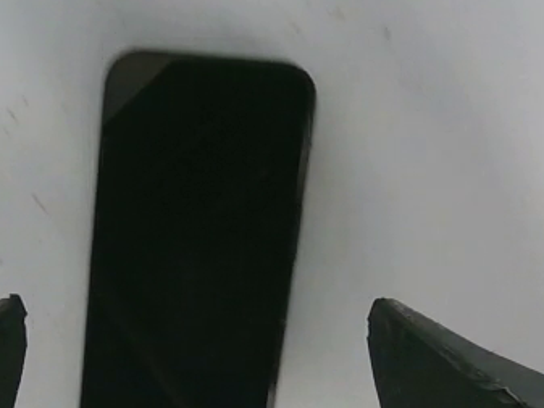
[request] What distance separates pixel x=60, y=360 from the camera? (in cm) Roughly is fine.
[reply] The estimated depth of pixel x=60, y=360 from the camera is 23 centimeters.
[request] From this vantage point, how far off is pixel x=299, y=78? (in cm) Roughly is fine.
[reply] In this image, the depth of pixel x=299, y=78 is roughly 21 centimeters.
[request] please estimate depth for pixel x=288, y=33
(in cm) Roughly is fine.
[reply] Along the camera's viewing axis, pixel x=288, y=33 is 21 centimeters out.
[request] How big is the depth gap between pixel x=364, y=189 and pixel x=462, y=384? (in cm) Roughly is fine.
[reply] Along the depth axis, pixel x=364, y=189 lies beyond pixel x=462, y=384 by 11 centimeters.
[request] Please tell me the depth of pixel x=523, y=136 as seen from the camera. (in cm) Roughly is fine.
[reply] In camera coordinates, pixel x=523, y=136 has a depth of 20 centimeters.
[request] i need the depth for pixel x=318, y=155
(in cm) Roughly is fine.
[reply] The distance from the camera to pixel x=318, y=155 is 21 centimeters.
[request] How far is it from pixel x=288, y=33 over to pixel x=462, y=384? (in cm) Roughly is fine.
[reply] The 3D distance between pixel x=288, y=33 and pixel x=462, y=384 comes to 14 centimeters.
